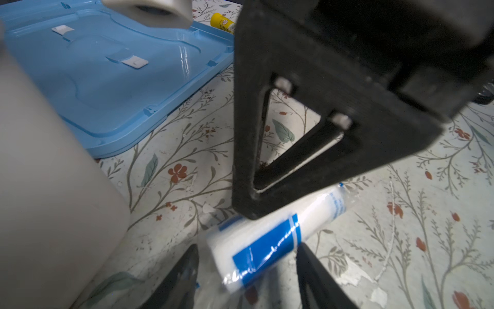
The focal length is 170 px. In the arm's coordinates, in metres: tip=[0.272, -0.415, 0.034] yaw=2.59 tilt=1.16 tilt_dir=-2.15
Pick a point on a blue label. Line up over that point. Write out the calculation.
Blue label: pixel (261, 246)
Going straight down, the gripper lands at: (245, 254)
Offset right in the image ≈ 0.007 m
Offset up in the image ≈ 0.002 m
Image right, in the arm's axes = (cos(yaw), sin(yaw)) = (cos(2.59), sin(2.59)) = (-0.852, 0.524)
Image up, in the arm's axes = (-sin(yaw), cos(yaw)) = (-0.524, -0.852)
Move = offset right · image right + offset up · image up = 0.007 · (-0.852, 0.524) + 0.002 · (-0.524, -0.852) = (-0.007, 0.002) m
Goal = tip + move = (0.272, -0.415) + (-0.007, 0.002) = (0.265, -0.413) m
Length of the move = √((-0.007)² + 0.002²) = 0.007 m
Lined up already (within 0.02 m)? 0.007 < 0.02, so yes
